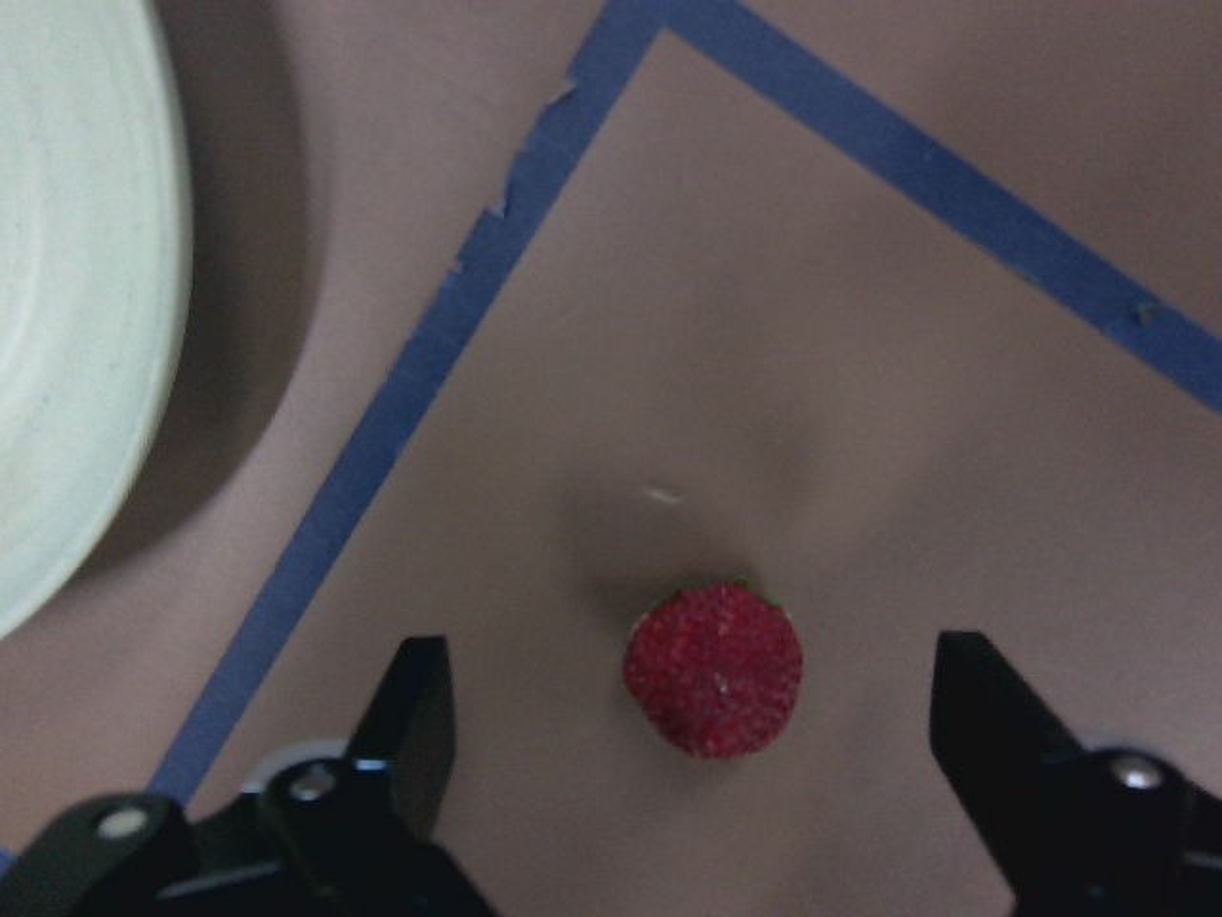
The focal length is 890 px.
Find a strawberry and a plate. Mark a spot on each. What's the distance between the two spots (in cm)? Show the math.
Strawberry: pixel (715, 654), depth ≈ 14.9 cm
Plate: pixel (96, 199), depth ≈ 14.8 cm
Difference across the image ≈ 12.7 cm
Depth difference = 14.9 - 14.8 = 0.1 cm
Distance = √(difference across the image² + depth difference²) = √(12.7² + 0.1²) = 12.7 cm
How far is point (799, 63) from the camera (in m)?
0.146
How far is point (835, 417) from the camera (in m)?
0.162
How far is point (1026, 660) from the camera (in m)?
0.172
